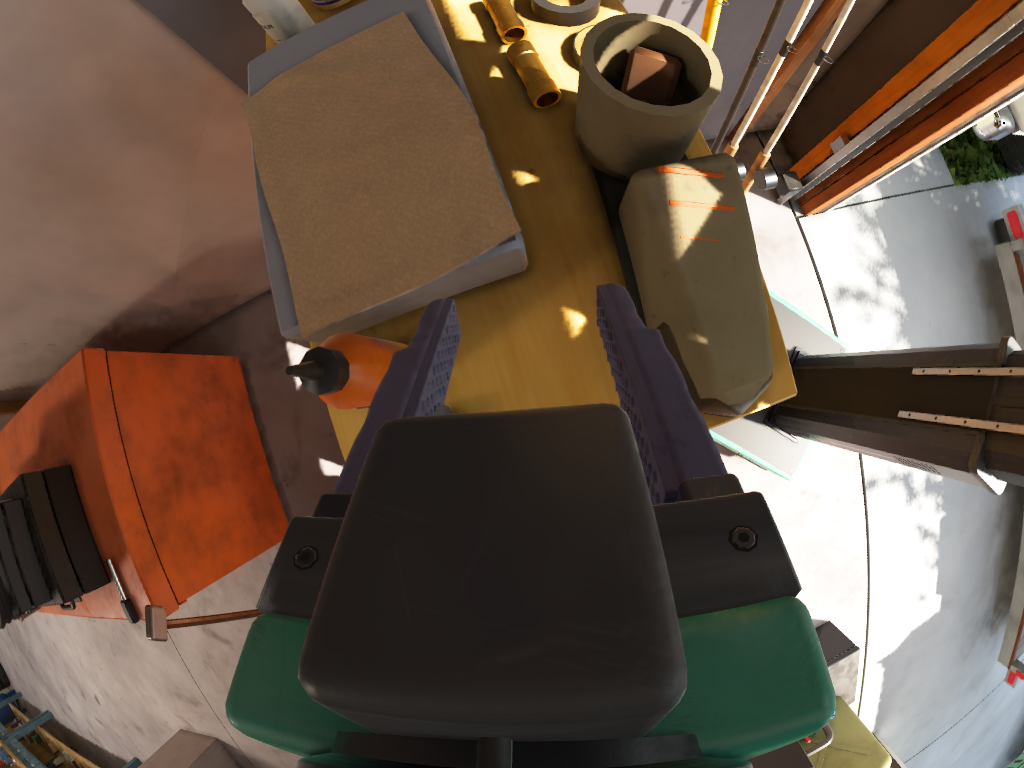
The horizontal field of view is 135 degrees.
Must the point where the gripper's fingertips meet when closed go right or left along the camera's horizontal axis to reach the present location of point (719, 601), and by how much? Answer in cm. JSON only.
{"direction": "right", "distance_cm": 2.1}

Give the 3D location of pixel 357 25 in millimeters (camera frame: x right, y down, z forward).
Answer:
(-124, -287, 250)

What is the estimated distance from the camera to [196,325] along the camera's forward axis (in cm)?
129.7

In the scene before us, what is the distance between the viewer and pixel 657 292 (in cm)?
25.0

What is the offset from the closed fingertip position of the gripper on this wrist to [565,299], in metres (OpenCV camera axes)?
(0.033, -0.032, 0.141)

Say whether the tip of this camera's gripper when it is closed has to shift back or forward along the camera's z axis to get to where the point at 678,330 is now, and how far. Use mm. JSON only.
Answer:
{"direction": "forward", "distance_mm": 84}

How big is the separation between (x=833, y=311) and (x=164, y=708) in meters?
3.783

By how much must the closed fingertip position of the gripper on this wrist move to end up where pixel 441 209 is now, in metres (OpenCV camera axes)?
(-0.048, -0.075, 0.077)

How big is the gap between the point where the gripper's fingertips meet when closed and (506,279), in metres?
0.152

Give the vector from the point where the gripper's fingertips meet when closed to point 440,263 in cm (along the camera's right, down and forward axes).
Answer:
(-4.7, -4.1, 7.7)

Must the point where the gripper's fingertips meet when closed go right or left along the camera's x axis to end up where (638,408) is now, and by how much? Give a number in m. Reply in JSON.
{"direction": "right", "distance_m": 0.024}

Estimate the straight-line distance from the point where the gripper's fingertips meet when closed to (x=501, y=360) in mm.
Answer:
147

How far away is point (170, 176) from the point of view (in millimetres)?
571

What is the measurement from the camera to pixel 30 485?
514 millimetres

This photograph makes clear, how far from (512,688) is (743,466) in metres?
1.368

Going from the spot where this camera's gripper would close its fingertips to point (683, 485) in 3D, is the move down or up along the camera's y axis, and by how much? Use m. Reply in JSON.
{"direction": "down", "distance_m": 0.048}

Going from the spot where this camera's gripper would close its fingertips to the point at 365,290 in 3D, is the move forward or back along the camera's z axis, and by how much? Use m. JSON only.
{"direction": "forward", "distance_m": 0.081}

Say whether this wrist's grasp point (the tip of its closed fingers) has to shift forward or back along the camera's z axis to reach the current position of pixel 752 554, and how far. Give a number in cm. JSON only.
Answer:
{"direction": "back", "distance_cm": 11.4}

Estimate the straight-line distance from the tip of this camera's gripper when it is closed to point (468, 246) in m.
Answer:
0.095

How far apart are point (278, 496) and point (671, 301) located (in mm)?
1396
